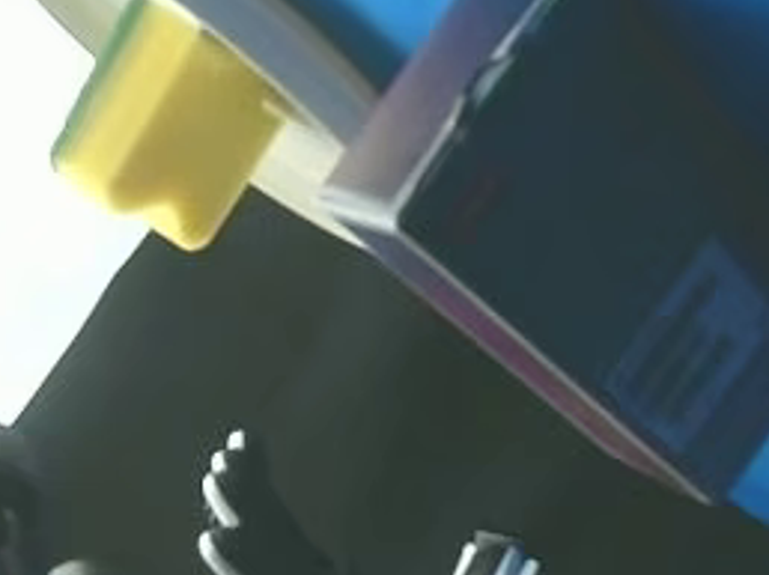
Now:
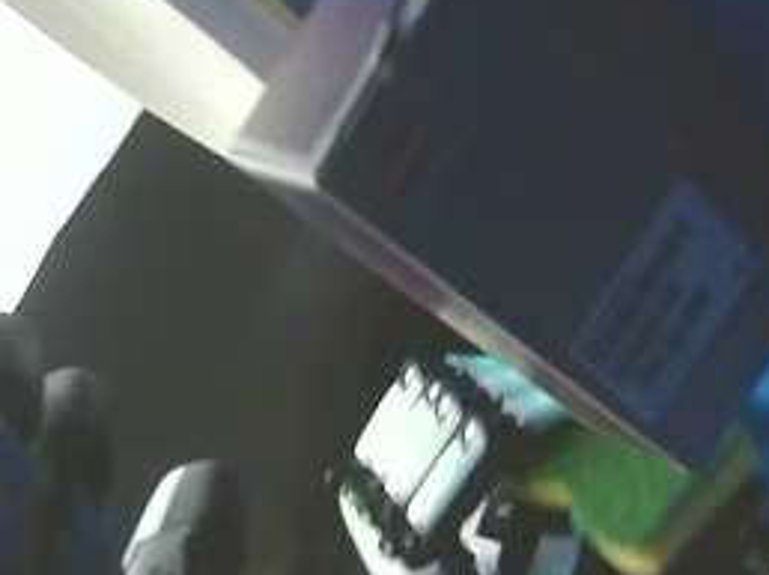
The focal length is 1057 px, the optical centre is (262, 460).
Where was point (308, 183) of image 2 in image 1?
[388, 226]
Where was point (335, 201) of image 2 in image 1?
[411, 241]
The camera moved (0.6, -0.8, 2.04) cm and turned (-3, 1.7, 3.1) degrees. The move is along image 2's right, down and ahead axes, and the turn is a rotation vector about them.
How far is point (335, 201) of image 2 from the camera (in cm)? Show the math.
In image 1: (411, 241)
Lens distortion: small
Corrected for the turn = (411, 241) rotated by (3, -1.7, -3.1) degrees = (367, 177)
Shift in x = 367 - 335 = 32 px
Pixels from centre = 367 - 262 = 105 px
Depth = (focal length · move right - pixels from centre · move ahead) / shift = (1057 · 0.6 - 105 · 2.04) / 32 = (634.2 - 214.2) / 32 = 420 / 32 = 13.1 cm
